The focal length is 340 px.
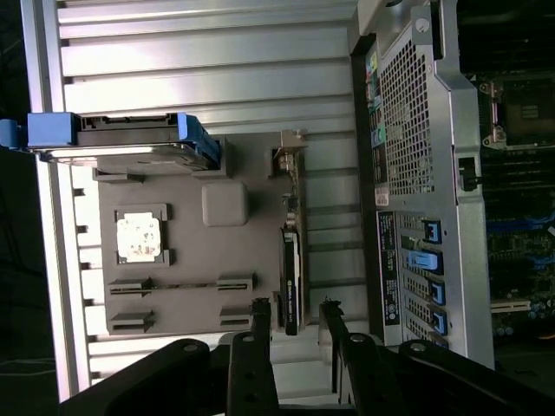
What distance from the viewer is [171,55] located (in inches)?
14.24

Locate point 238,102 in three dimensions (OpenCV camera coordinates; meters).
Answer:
(-0.041, -0.117, 0.365)

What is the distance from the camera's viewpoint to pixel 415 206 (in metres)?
0.258

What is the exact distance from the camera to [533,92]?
348 millimetres

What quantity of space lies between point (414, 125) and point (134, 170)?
9.23 inches

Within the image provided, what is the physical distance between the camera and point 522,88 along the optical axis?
1.140ft

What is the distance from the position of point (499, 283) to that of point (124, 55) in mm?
464

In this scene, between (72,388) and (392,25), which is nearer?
(392,25)

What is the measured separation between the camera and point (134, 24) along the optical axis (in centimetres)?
36.0

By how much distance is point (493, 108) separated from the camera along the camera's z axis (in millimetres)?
347

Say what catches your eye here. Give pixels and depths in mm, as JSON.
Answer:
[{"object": "gpu", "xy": [290, 285], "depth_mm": 288}]

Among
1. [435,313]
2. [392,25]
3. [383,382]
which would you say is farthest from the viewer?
[392,25]

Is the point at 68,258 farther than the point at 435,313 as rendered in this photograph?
Yes

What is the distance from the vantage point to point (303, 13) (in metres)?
0.361

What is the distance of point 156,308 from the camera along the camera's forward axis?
14.24 inches

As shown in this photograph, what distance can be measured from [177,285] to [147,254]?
4.4 centimetres

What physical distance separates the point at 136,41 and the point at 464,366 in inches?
15.92

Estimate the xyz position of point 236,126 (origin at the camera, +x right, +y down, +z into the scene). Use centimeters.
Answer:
(-4.3, -9.1, 36.6)
